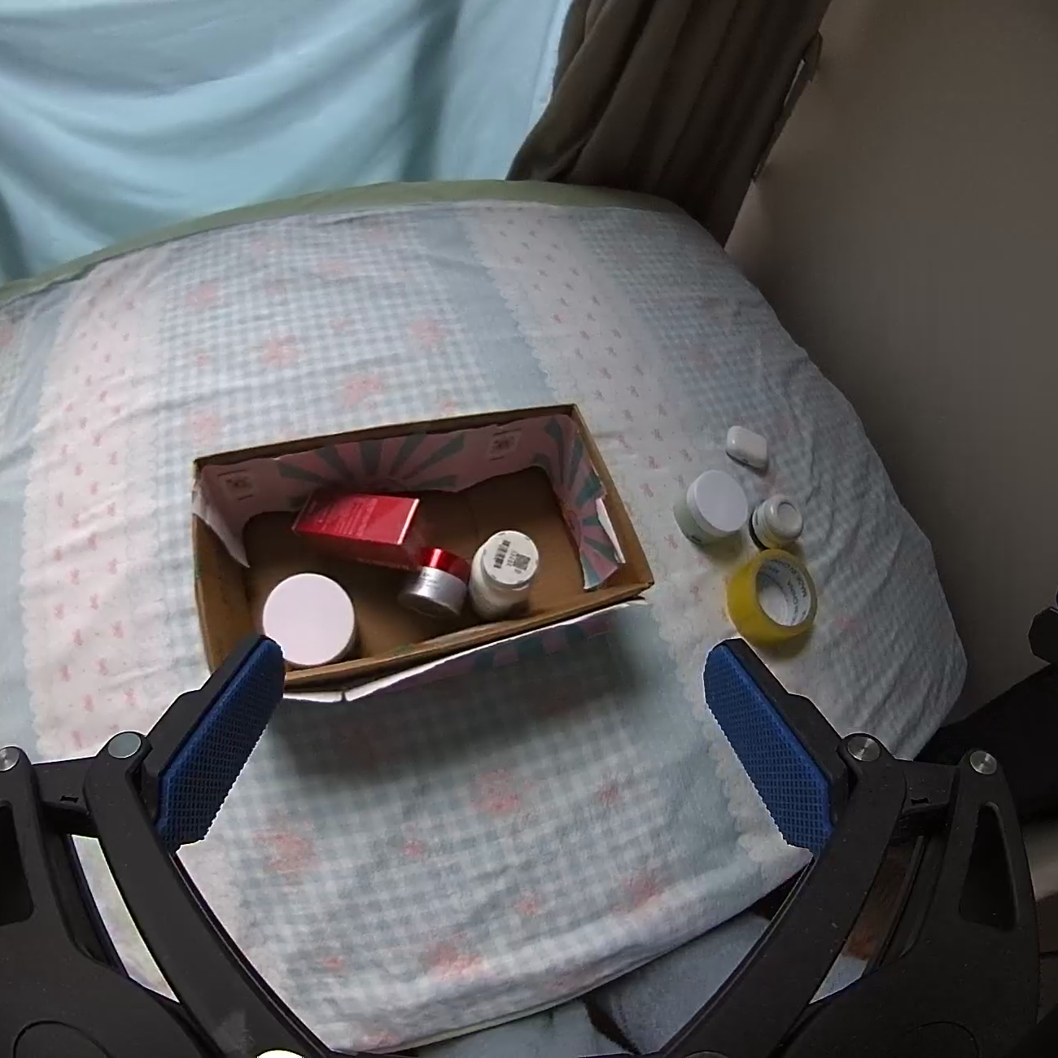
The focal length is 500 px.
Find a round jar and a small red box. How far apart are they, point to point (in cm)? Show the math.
Round jar: pixel (507, 560), depth ≈ 35.2 cm
Small red box: pixel (363, 526), depth ≈ 38.1 cm
Gap across the image ≈ 11.3 cm
Depth gap = 38.1 - 35.2 = 2.9 cm
Distance = sqrt(gap across the image^2 + depth gap^2) = sqrt(11.3^2 + 2.9^2) = 11.7 cm
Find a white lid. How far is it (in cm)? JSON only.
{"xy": [308, 615], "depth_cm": 35.3}
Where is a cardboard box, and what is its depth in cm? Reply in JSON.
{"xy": [530, 468], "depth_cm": 50.5}
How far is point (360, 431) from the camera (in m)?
0.374
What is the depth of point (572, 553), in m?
0.472
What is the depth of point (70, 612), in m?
0.352
